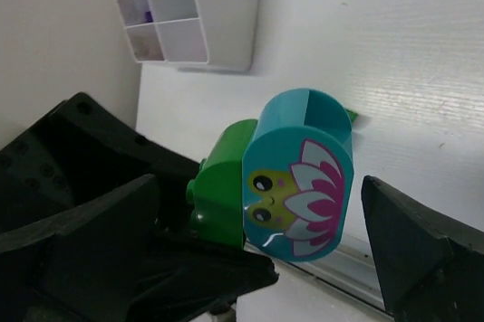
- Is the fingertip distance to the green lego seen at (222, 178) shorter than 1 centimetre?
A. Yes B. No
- B
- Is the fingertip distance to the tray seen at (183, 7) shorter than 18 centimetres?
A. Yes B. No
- B
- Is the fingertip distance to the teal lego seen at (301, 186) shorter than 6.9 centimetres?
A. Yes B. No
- A
